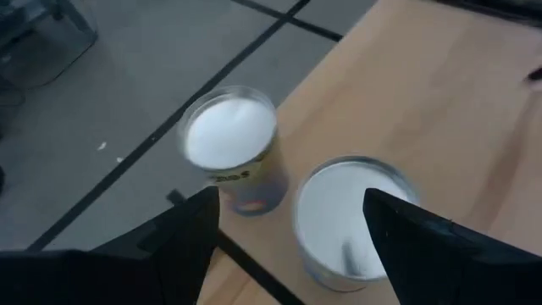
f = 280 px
**Question:** Suppose the image is rotated so its left edge becomes the top edge. Would the silver-topped can at 351,216 be below or above the white-topped can at 230,135?
(a) below
(b) above
**Answer:** (a) below

**Question:** If I put my fingers on the left side of the silver-topped can at 351,216, from the camera's view, are they between the silver-topped can at 351,216 and the white-topped can at 230,135?
(a) no
(b) yes
**Answer:** (b) yes

